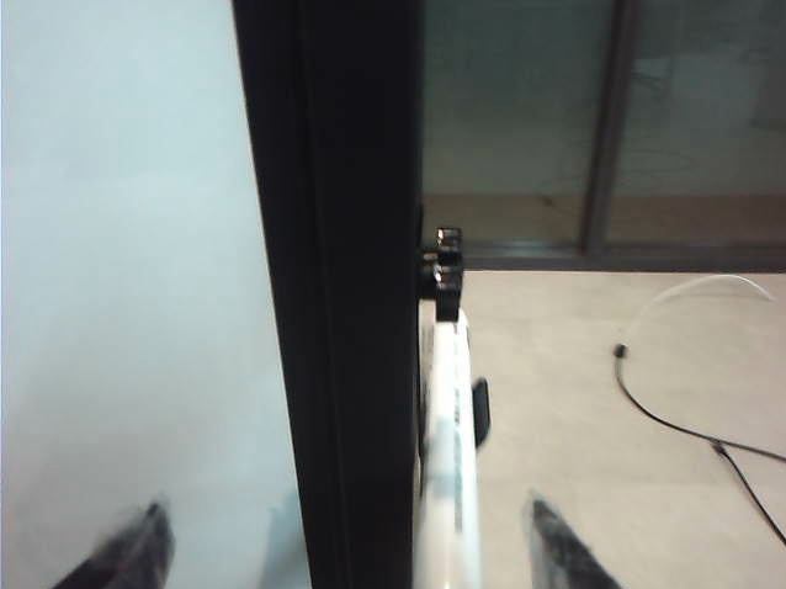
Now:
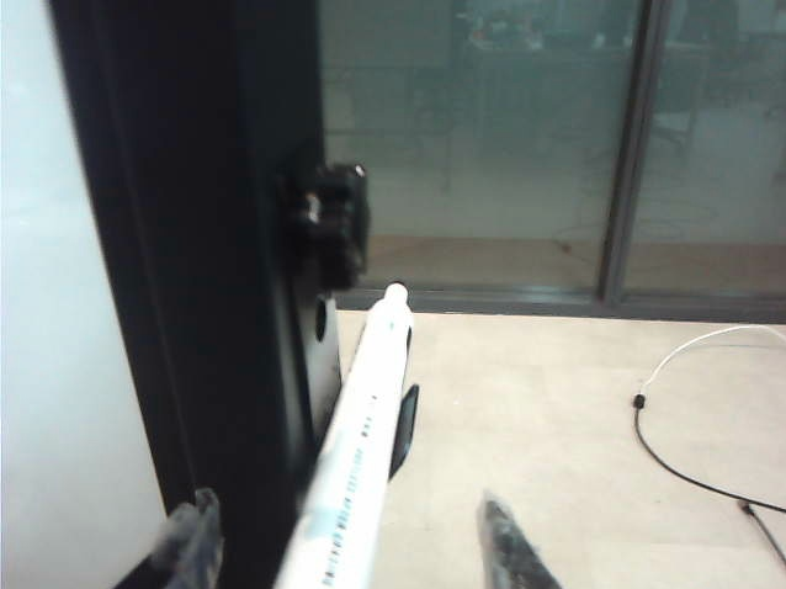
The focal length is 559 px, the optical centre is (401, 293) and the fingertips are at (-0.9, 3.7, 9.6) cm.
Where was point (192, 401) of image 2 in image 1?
[347, 407]
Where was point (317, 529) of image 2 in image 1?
[443, 491]
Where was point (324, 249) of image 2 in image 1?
[442, 296]
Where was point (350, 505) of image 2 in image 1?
[459, 473]
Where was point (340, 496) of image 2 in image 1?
[452, 468]
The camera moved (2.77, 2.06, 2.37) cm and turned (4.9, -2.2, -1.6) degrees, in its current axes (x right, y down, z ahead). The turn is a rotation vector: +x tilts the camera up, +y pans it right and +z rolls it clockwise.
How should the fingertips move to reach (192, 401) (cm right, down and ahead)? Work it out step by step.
Match in image 1: (347, 407)
Lens distortion: small
With the camera's turn undone = (347, 407) rotated by (-4.9, 2.2, 1.6) degrees = (364, 456)
Parallax in x = 364 - 192 = 172 px
Pixels from centre = 364 - 401 = -37 px
Depth = (focal length * move right - pixels from centre * move ahead) / parallax = (559 * 2.77 - (-37) * 2.37) / 172 = (1548.43 - (-87.69)) / 172 = 1636.12 / 172 = 9.5 cm
Right of the camera = (x - centre x) * depth / focal length = (192 - 401) * 9.5 / 559 = -3.6 cm
Down from the camera = (y - centre y) * depth / focal length = (401 - 293) * 9.5 / 559 = 1.8 cm
Offset = (right, down, depth) - fingertips = (-3.6, 1.8, 9.5) - (-0.9, 3.7, 9.6) = (-2.7, -1.9, -0.1) cm
If I closed now, would that point be between the fingertips? maybe
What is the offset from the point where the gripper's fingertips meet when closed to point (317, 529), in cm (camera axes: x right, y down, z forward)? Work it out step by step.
Match in image 1: (443, 491)
Lens distortion: small
With the camera's turn undone = (443, 491) rotated by (-4.9, 2.2, 1.6) degrees = (460, 549)
Parallax in x = 460 - 317 = 143 px
Pixels from centre = 460 - 401 = 59 px
Depth = (focal length * move right - pixels from centre * move ahead) / parallax = (559 * 2.77 - 59 * 2.37) / 143 = (1548.43 - 139.83) / 143 = 1408.6 / 143 = 9.9 cm
Right of the camera = (x - centre x) * depth / focal length = (317 - 401) * 9.9 / 559 = -1.5 cm
Down from the camera = (y - centre y) * depth / focal length = (529 - 293) * 9.9 / 559 = 4.2 cm
Offset = (right, down, depth) - fingertips = (-1.5, 4.2, 9.9) - (-0.9, 3.7, 9.6) = (-0.6, 0.5, 0.3) cm
If I closed now, would that point be between the fingertips? yes
